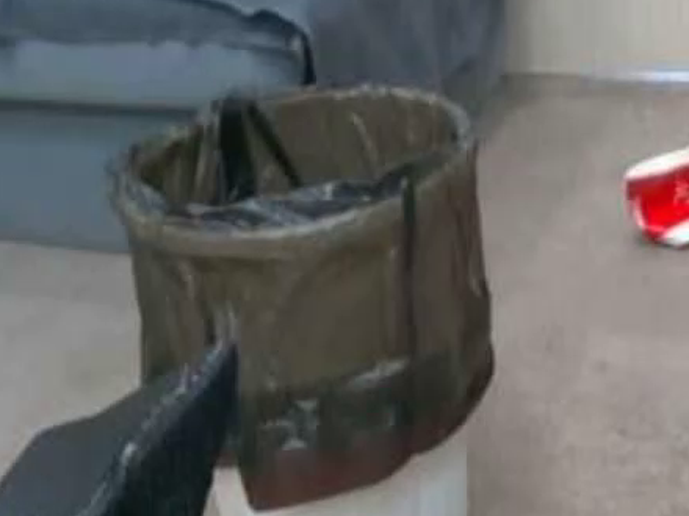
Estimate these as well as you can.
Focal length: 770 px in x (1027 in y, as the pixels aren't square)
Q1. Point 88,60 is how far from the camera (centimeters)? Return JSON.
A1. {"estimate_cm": 107}

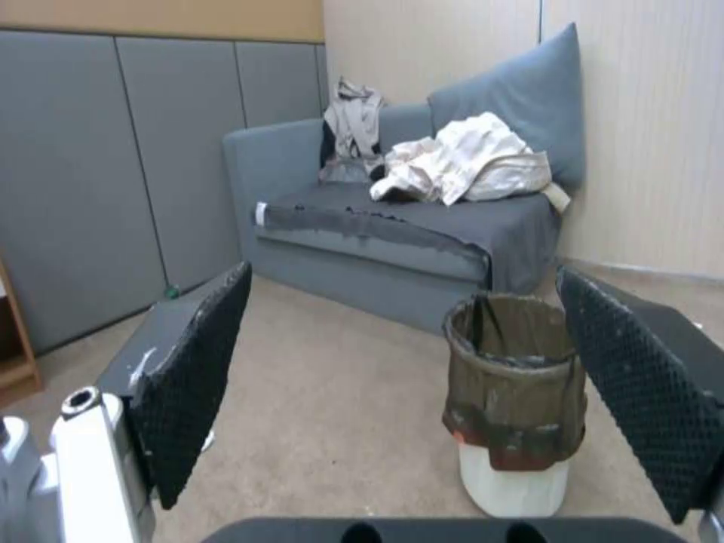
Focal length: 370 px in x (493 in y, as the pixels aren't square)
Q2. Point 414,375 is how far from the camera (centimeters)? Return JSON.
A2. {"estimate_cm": 108}

